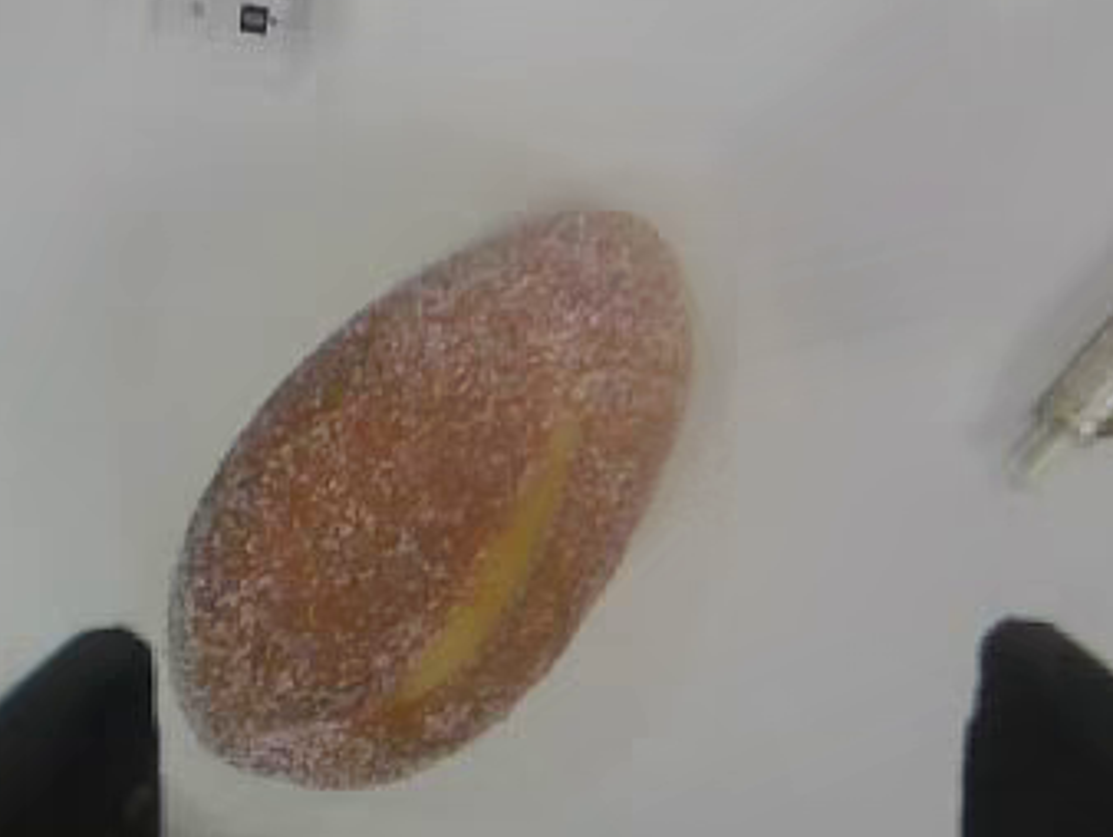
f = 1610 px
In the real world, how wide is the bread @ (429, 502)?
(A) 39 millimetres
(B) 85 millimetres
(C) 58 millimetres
C

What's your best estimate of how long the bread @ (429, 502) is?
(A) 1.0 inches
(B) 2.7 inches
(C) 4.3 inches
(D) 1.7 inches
C

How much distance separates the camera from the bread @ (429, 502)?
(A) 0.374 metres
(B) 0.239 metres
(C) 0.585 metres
B

